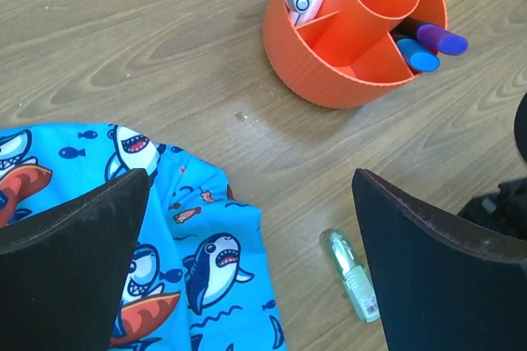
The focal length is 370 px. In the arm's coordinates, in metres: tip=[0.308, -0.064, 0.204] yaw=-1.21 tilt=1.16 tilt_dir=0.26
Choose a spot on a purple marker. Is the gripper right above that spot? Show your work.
Purple marker: at (432, 35)
Where the gripper would land: (215, 204)
Offset right in the image ~ 0.154 m
Offset up in the image ~ 0.125 m
Image right, in the arm's axes = (cos(yaw), sin(yaw)) = (cos(-1.21), sin(-1.21)) = (0.353, -0.936)
Image up, in the arm's axes = (-sin(yaw), cos(yaw)) = (0.936, 0.353)
Move = offset right * image right + offset up * image up = 0.154 * (0.353, -0.936) + 0.125 * (0.936, 0.353) = (0.171, -0.100) m
Target = tip + move = (0.308, -0.064) + (0.171, -0.100) = (0.479, -0.164) m
Length of the move = sqrt(0.171**2 + (-0.100)**2) = 0.198 m
Lined up (within 0.02 m)? 0.198 >= 0.02, so no
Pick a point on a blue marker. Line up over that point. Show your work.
Blue marker: at (417, 56)
Where the gripper would land: (215, 204)
Offset right in the image ~ 0.144 m
Offset up in the image ~ 0.110 m
Image right, in the arm's axes = (cos(yaw), sin(yaw)) = (cos(-1.21), sin(-1.21)) = (0.353, -0.936)
Image up, in the arm's axes = (-sin(yaw), cos(yaw)) = (0.936, 0.353)
Move = offset right * image right + offset up * image up = 0.144 * (0.353, -0.936) + 0.110 * (0.936, 0.353) = (0.154, -0.096) m
Target = tip + move = (0.308, -0.064) + (0.154, -0.096) = (0.462, -0.160) m
Length of the move = sqrt(0.154**2 + (-0.096)**2) = 0.181 m
Already lined up (within 0.02 m)? 0.181 >= 0.02, so no
